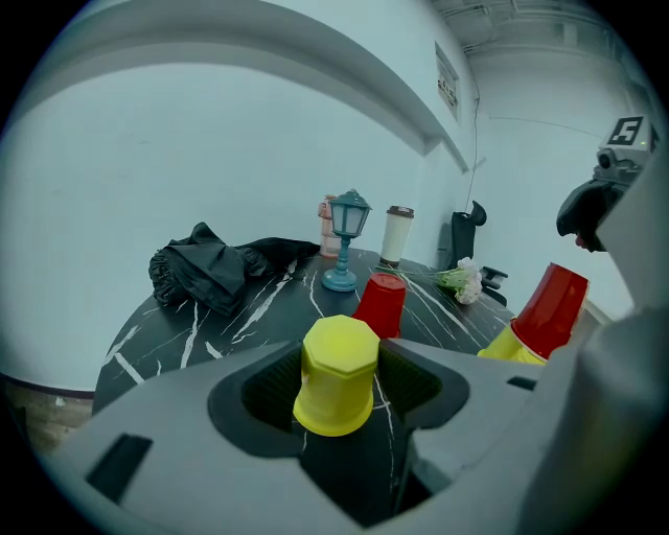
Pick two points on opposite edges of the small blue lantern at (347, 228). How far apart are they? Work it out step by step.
Actual size ≈ 18.9 cm
Edge pixels: (342, 290), (351, 189)
Apparent size = √((351 - 342)² + (290 - 189)²) = 101 px
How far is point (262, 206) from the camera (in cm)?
47.4
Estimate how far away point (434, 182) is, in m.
0.871
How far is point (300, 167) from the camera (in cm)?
49.5
